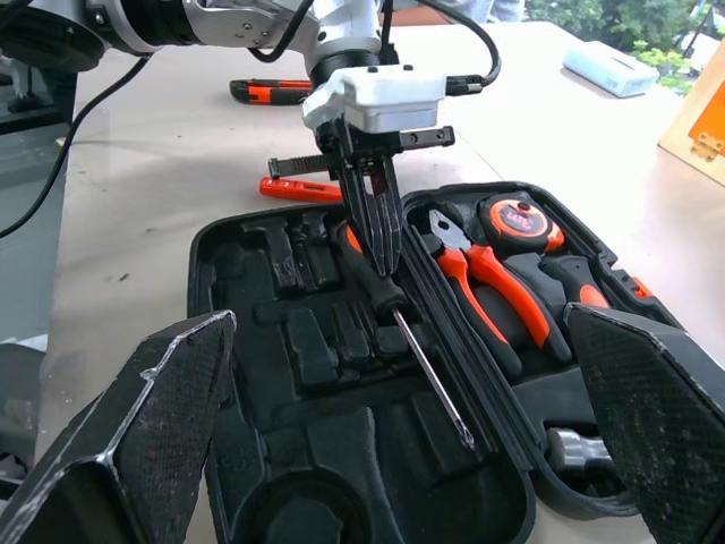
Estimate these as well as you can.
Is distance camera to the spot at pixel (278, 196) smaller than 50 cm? yes
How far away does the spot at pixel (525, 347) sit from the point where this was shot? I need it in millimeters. Maybe 267 mm.
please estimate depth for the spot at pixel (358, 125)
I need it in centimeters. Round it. About 24 cm.
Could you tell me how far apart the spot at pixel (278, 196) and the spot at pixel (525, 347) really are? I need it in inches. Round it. roughly 9 in
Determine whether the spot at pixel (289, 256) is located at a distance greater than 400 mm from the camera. no
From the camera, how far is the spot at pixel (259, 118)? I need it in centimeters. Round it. 46 cm from the camera.
